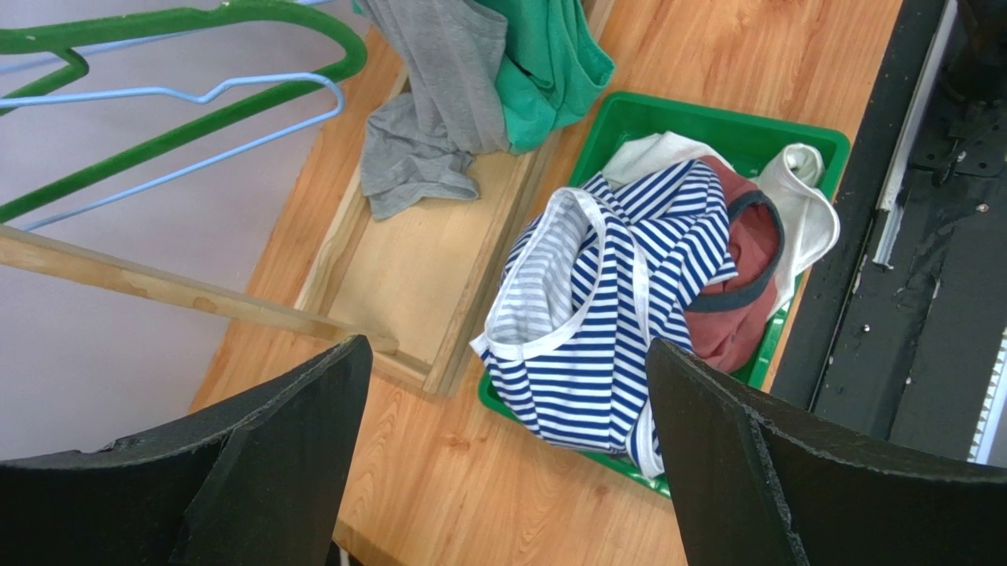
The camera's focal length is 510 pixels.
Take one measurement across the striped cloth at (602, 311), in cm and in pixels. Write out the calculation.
Actual span: about 25.7 cm
Edge pixels: (554, 443), (654, 173)
Apparent span = sqrt((654 - 554)^2 + (443 - 173)^2) = 288 px
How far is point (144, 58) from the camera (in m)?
0.564
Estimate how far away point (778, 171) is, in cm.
46.9
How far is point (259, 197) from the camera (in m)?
0.745
